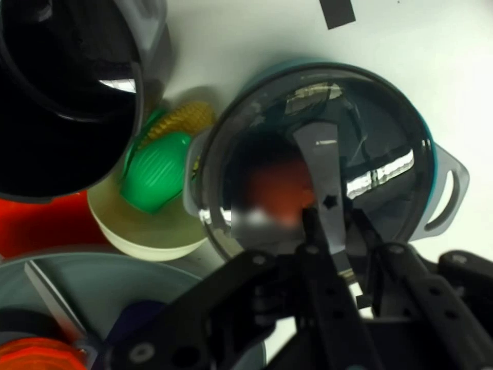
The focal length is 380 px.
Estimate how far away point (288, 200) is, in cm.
17.4
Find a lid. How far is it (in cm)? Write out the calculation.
Position in the image: (255, 185)
Edges: (201, 168), (431, 144)
Span in pixels = √((431 - 201)² + (168 - 144)²) = 231 px
True span ≈ 10.9 cm
Depth = focal length × true span / span in pixels = 380 × 10.9 / 231 = 17.9 cm
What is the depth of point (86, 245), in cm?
24.2
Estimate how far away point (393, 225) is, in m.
0.189
